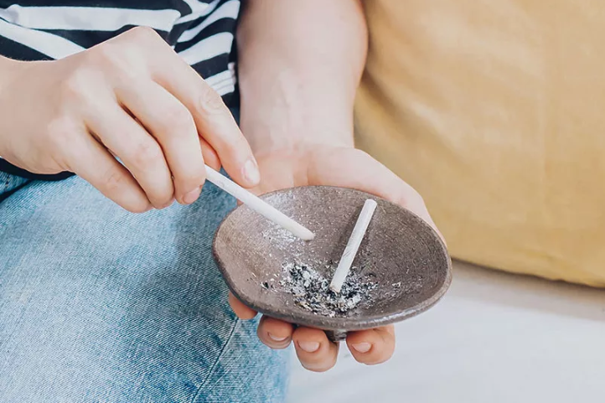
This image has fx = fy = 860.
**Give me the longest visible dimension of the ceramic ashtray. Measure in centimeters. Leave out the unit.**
12.2

